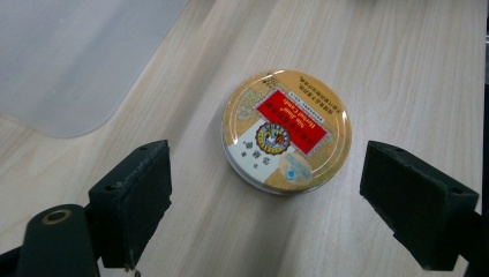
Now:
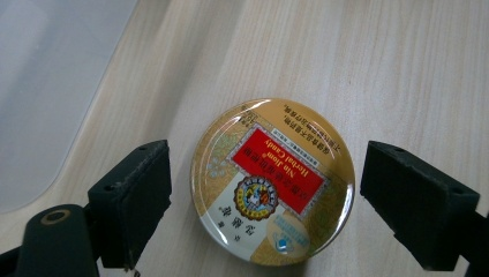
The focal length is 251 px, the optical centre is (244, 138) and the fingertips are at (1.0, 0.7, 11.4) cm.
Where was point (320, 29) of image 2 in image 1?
[330, 35]
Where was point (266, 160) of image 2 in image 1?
[283, 113]
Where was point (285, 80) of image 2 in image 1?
[300, 68]
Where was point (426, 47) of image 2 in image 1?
[414, 58]
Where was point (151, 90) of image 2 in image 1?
[193, 62]
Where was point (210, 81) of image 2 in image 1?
[240, 62]
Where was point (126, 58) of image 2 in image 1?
[176, 38]
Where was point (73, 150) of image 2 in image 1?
[125, 99]
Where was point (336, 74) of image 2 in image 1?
[341, 68]
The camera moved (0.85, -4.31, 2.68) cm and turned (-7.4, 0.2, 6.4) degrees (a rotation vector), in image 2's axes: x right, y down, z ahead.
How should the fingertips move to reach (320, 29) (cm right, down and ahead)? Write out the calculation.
In image 1: (330, 35)
Lens distortion: small
Corrected for the turn = (330, 35) rotated by (7.4, -0.2, -6.4) degrees = (320, -15)
Disparity in y = -15 - 29 = -44 px
Pixels from centre = -15 - 138 = -153 px
Depth = (focal length * move down - pixels from centre * move ahead) / disparity = (251 * (-4.31) - (-153) * 2.68) / (-44) = (-1081.81 - (-410.04)) / (-44) = -671.77 / (-44) = 15.3 cm
Right of the camera = (x - centre x) * depth / focal length = (320 - 244) * 15.3 / 251 = 4.6 cm
Down from the camera = (y - centre y) * depth / focal length = (29 - 138) * 15.3 / 251 = -6.6 cm
From the fingertips = (right, down, depth) - fingertips = (4.6, -6.6, 15.3) - (1.0, 0.7, 11.4) = (3.6, -7.3, 3.9) cm
Between the fingers? no
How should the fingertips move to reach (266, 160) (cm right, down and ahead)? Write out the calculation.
In image 1: (283, 113)
Lens distortion: small
Corrected for the turn = (283, 113) rotated by (7.4, -0.2, -6.4) degrees = (278, 75)
Disparity in y = 75 - 160 = -85 px
Pixels from centre = 75 - 138 = -63 px
Depth = (focal length * move down - pixels from centre * move ahead) / disparity = (251 * (-4.31) - (-63) * 2.68) / (-85) = (-1081.81 - (-168.84)) / (-85) = -912.97 / (-85) = 10.7 cm
Right of the camera = (x - centre x) * depth / focal length = (266 - 244) * 10.7 / 251 = 0.9 cm
Down from the camera = (y - centre y) * depth / focal length = (160 - 138) * 10.7 / 251 = 0.9 cm
From the fingertips = (right, down, depth) - fingertips = (0.9, 0.9, 10.7) - (1.0, 0.7, 11.4) = (-0.1, 0.2, -0.7) cm
Between the fingers? yes
